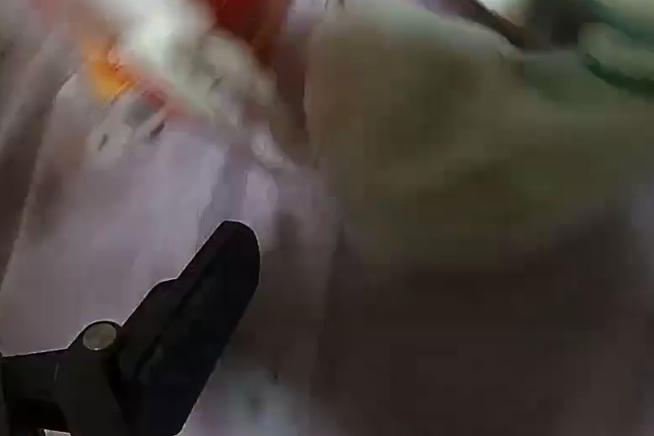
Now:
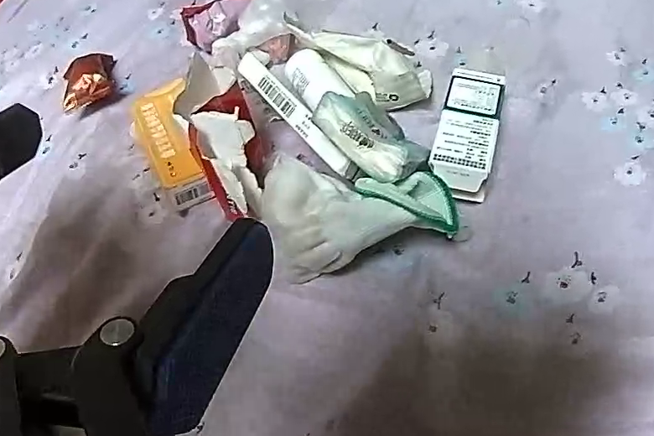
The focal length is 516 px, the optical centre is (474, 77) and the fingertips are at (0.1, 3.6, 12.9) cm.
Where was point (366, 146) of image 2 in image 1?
out of view
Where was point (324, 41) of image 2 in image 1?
out of view
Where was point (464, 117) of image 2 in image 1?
out of view
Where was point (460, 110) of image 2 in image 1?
out of view
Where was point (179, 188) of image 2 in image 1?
[130, 94]
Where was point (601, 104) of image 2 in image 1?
out of view
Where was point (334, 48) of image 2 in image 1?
out of view
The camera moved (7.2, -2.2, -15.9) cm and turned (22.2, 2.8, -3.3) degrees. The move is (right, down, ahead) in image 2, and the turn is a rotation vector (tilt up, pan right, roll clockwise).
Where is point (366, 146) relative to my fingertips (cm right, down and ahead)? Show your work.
In image 1: out of view, so can't triangulate
Depth by eye ≈ 24.2 cm
Right of the camera = (x − centre x) × depth ÷ focal length = (366 − 474) × 24.2 ÷ 516 = -5.1 cm
Down from the camera = (y − centre y) × depth ÷ focal length = (146 − 77) × 24.2 ÷ 516 = 3.2 cm
From the fingertips = (right, down, depth) − fingertips = (-5.1, 3.2, 24.2) − (0.1, 3.6, 12.9) = (-5.2, -0.4, 11.3) cm
Would the fingertips close on that exact spot? no
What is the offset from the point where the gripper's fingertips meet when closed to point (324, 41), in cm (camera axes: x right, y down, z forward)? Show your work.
In image 1: out of view, so can't triangulate
Depth by eye ≈ 34.8 cm
Right of the camera ≈ -10.4 cm
Down from the camera ≈ -2.5 cm
From the fingertips = (right, down, depth) − fingertips = (-10.4, -2.5, 34.8) − (0.1, 3.6, 12.9) = (-10.5, -6.1, 21.9) cm
Would the fingertips close on that exact spot? no
